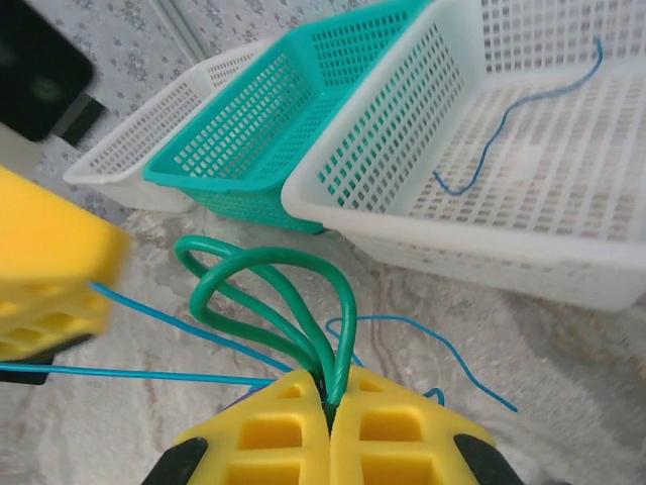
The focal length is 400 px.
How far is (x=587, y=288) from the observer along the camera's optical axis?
218 mm

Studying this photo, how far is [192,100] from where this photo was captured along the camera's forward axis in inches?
30.66

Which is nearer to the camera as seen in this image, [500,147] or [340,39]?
[500,147]

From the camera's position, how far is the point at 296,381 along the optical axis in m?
0.08

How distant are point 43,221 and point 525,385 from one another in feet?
0.85

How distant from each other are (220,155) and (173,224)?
130 mm

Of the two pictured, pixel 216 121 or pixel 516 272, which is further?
pixel 216 121

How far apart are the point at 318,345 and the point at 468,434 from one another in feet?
0.12

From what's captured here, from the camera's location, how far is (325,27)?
576 millimetres

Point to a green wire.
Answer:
[292, 296]

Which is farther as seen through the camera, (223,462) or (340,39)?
(340,39)

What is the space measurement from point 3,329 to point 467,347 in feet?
0.83

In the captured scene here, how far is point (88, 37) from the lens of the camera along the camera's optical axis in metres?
0.65

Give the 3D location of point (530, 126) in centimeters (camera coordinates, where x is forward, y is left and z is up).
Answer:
(38.1, -20.1, 11.3)

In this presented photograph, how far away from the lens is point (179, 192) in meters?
0.55

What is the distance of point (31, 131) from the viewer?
15.1 centimetres

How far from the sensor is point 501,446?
0.23m

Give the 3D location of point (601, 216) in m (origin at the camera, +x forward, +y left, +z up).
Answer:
(0.285, -0.202, 0.019)
